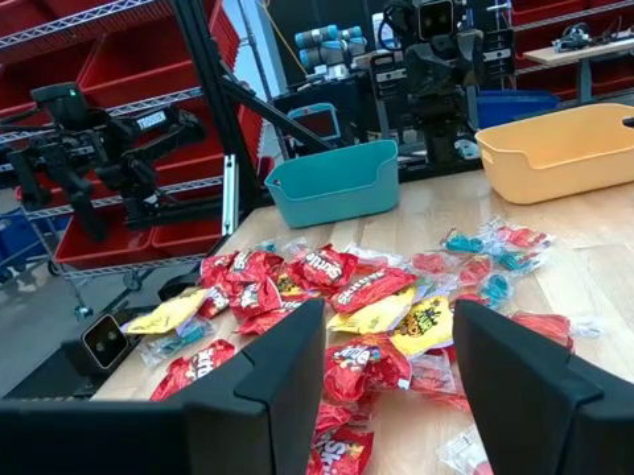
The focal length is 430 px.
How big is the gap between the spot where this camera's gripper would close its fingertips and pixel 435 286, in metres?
0.319

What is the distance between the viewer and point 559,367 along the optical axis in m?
0.067

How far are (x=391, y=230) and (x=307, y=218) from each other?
0.457 feet

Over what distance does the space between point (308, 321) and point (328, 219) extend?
1.834ft

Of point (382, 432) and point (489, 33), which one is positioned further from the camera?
point (489, 33)

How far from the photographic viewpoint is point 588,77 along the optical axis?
2620 millimetres

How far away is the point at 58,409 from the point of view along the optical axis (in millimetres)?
36

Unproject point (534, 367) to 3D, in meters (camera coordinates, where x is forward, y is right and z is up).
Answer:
(0.067, 0.036, -0.021)

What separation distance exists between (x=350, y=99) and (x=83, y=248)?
1.603 metres

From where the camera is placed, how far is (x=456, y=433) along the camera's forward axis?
10.44 inches

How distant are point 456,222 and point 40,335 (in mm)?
2574

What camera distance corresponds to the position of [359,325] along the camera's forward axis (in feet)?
1.225

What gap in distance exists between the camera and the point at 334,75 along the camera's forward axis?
2429 mm

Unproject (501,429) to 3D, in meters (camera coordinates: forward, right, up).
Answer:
(0.078, 0.035, -0.036)

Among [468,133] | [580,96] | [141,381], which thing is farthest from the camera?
[580,96]

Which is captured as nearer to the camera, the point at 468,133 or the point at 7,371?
the point at 468,133

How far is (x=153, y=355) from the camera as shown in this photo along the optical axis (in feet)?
1.439

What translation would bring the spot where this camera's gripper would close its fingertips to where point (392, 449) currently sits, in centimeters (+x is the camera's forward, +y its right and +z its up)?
(16.1, 3.0, -11.7)

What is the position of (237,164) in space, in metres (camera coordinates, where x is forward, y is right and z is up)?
(0.769, -0.139, 0.129)

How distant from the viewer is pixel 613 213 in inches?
18.16

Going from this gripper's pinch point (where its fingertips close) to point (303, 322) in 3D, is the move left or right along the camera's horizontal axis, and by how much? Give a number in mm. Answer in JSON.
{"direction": "left", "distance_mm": 22}

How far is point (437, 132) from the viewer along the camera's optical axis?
69.4 cm

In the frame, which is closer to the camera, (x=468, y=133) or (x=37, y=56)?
(x=468, y=133)

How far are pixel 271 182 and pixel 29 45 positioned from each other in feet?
4.260

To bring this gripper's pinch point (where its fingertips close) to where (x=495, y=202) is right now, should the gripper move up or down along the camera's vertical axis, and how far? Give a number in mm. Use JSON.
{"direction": "up", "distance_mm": 67}

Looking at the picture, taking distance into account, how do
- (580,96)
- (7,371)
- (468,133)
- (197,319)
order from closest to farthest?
(197,319) → (468,133) → (7,371) → (580,96)

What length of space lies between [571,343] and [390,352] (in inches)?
5.36
